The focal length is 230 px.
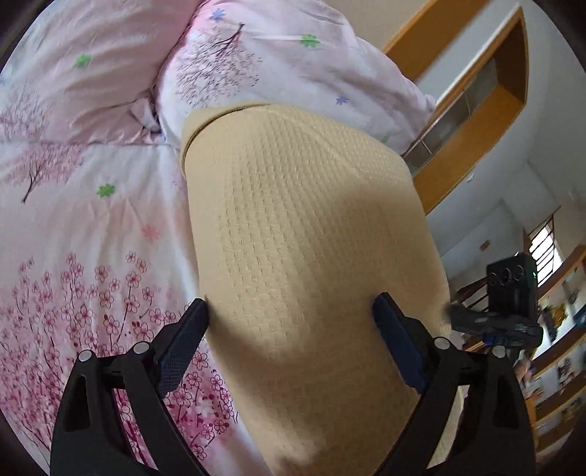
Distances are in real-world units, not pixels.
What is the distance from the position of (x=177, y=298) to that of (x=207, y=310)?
85 mm

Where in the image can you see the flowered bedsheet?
(92, 227)

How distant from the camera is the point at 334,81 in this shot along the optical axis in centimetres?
26.7

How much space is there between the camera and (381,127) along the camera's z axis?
35.6 centimetres

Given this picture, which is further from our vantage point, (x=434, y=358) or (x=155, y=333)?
(x=155, y=333)

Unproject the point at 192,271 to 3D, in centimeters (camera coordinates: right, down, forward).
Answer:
(-9.3, 3.3, 19.7)

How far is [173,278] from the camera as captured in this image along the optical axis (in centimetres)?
18.1

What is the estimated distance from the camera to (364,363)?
0.089m

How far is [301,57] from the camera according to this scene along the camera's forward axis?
9.13 inches

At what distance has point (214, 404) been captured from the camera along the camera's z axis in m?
0.129

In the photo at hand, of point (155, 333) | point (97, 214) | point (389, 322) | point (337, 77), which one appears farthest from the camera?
point (337, 77)

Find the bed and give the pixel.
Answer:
(92, 256)

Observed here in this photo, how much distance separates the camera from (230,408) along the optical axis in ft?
0.437

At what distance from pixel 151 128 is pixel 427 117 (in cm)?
55.5

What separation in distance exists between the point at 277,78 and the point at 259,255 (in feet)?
0.909

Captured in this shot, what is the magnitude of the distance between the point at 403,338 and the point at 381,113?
1.241 feet

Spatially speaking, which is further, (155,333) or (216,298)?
(155,333)

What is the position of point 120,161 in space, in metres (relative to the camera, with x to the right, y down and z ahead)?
(-0.220, -0.098, 0.218)

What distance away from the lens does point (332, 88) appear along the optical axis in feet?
0.919

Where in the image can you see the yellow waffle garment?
(300, 234)
